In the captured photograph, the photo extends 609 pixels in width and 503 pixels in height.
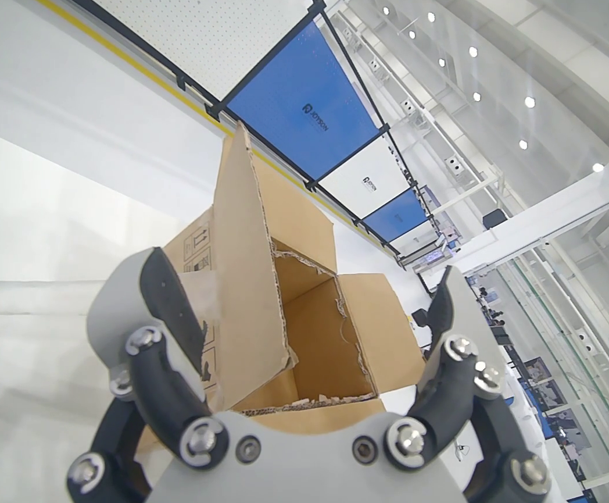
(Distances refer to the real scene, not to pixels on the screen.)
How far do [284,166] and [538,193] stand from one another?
6.370 m

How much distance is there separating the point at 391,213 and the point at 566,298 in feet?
17.600

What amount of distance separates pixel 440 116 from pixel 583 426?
8389mm

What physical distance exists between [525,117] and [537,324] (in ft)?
16.342

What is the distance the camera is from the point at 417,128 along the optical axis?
283.73 inches

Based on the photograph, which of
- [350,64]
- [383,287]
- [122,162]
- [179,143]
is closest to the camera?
[383,287]

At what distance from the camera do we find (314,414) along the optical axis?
29.7cm

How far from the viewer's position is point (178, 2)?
1.630m

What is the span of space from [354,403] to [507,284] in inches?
336.10

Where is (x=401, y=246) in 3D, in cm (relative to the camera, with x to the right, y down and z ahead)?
(184.6, -8.8, 528.2)

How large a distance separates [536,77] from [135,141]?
25.093 ft

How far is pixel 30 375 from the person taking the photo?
24.9 cm

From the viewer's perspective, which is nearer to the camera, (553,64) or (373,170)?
(373,170)

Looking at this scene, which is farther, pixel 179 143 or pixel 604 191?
pixel 604 191

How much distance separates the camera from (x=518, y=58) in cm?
557.7

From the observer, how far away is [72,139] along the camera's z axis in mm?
1129

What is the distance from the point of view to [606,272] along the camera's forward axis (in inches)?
221.04

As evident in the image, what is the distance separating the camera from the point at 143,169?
1392 mm

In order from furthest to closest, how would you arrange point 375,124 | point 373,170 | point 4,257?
point 373,170
point 375,124
point 4,257

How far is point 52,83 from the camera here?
116.7 centimetres

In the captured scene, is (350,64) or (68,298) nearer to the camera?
(68,298)

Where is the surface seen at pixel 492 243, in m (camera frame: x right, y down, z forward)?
(3.929, -0.169, 5.701)

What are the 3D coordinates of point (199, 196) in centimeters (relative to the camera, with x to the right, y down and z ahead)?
(-62.7, -32.7, 164.8)
